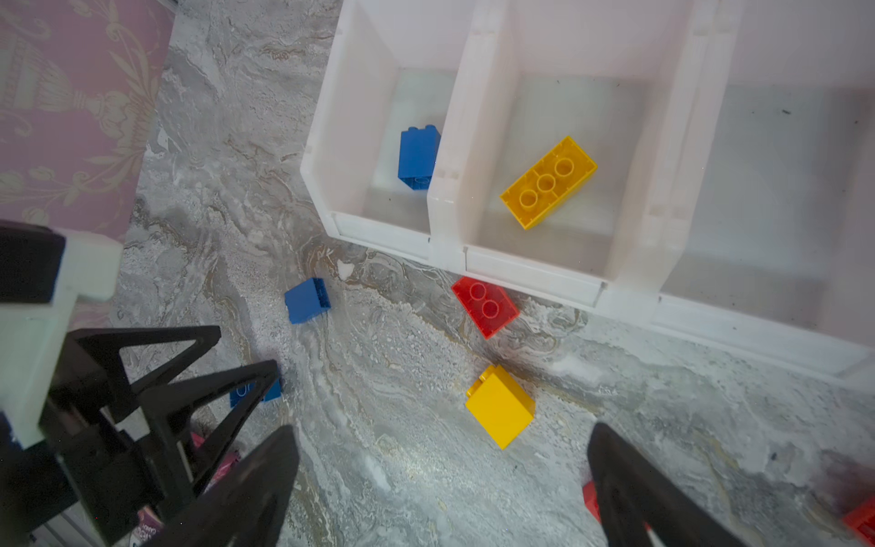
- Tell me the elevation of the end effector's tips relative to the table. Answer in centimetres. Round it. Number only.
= 17
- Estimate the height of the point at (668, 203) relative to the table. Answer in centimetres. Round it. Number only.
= 8
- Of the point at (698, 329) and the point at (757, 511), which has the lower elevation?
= point at (757, 511)
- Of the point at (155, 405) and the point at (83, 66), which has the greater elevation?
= point at (155, 405)
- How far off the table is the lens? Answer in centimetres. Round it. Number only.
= 26
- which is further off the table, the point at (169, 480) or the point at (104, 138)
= point at (169, 480)
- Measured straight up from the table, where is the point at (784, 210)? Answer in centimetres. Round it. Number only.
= 0
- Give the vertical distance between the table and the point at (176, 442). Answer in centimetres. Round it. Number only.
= 15
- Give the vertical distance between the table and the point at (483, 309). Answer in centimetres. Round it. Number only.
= 2
